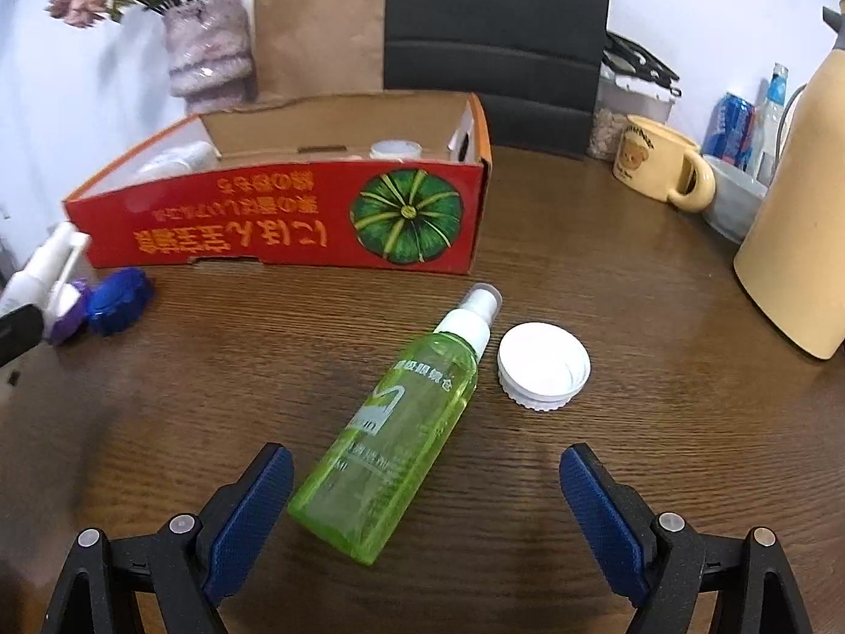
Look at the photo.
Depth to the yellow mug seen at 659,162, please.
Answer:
Around 302 millimetres
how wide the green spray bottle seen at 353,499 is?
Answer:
Around 29 millimetres
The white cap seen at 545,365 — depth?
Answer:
Around 149 millimetres
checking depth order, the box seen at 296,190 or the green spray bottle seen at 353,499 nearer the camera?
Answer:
The green spray bottle
